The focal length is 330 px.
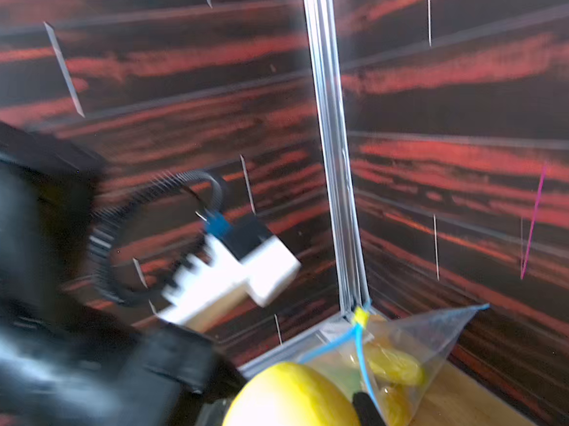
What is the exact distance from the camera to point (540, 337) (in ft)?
1.36

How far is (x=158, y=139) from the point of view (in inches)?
21.27

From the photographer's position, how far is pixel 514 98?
36.4 centimetres

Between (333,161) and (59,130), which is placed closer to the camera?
(59,130)

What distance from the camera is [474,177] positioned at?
43.3 cm

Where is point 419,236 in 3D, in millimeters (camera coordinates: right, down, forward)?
(229, 39, 556)

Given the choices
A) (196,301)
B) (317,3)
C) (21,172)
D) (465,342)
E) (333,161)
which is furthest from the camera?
(333,161)

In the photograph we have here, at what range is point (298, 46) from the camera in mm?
621

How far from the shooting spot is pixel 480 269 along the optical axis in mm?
465

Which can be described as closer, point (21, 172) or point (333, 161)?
point (21, 172)

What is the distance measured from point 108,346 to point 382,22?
52.9 cm

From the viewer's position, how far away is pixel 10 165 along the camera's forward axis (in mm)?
123

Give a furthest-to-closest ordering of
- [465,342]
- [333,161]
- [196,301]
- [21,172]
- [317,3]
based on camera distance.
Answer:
1. [333,161]
2. [317,3]
3. [465,342]
4. [196,301]
5. [21,172]

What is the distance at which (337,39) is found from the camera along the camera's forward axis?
0.60 metres

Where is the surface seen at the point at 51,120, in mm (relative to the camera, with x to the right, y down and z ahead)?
(-336, -124, 470)

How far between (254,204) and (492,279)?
407mm

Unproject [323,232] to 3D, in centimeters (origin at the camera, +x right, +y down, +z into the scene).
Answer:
(8.9, 4.3, 73.4)

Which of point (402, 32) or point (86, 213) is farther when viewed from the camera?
point (402, 32)

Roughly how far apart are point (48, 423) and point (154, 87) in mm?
482

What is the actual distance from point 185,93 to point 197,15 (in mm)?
112

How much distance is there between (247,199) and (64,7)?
37.6cm

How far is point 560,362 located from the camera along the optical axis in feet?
1.32

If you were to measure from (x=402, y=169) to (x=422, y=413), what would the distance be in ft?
1.18
